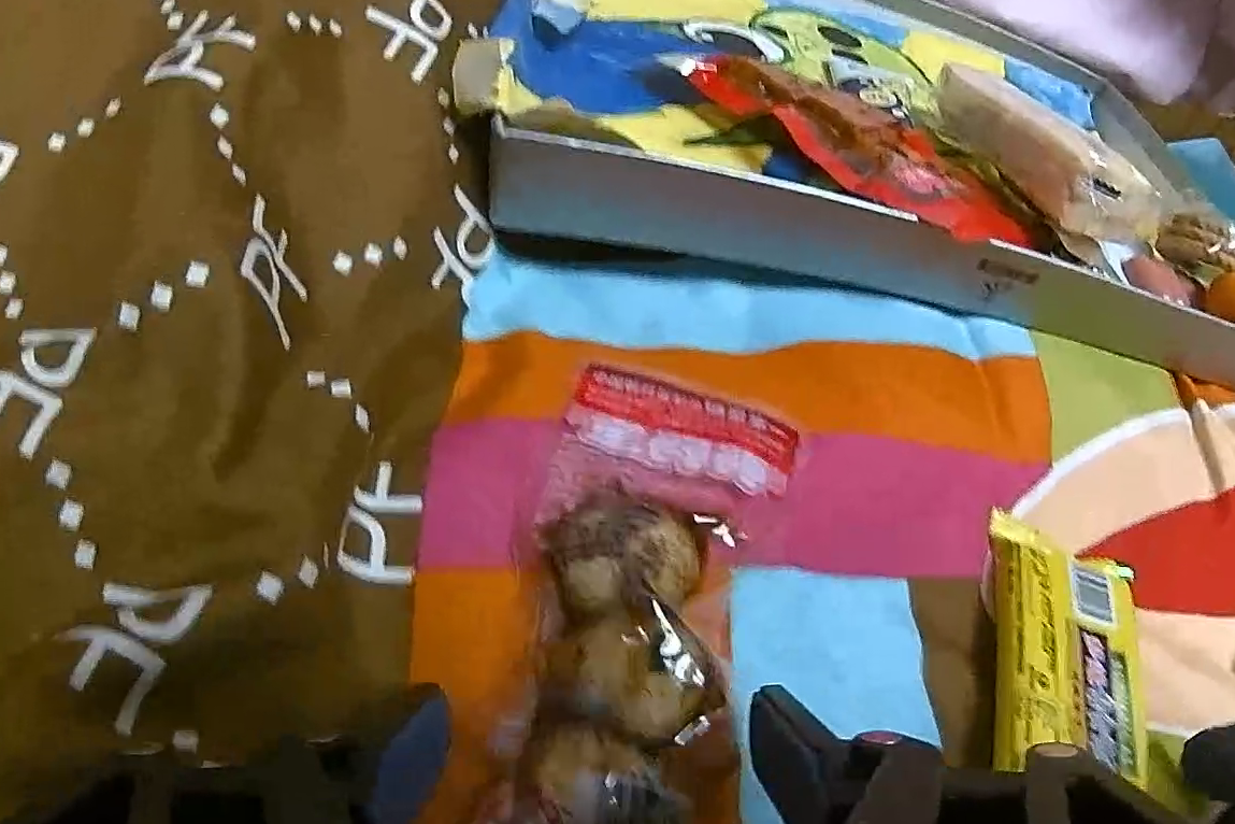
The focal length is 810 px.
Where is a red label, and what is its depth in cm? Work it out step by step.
Position in the image: (646, 421)
Endpoints: (573, 399), (793, 466)
Size in the image = √((793 - 573)² + (466 - 399)²) = 230 px
Real size ≈ 6.0 cm
Distance from the camera = focal length · real size / size in the image = 810 · 6.0 / 230 = 21.1 cm
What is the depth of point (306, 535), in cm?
15.4
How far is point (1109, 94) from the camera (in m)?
0.380
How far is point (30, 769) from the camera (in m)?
0.103
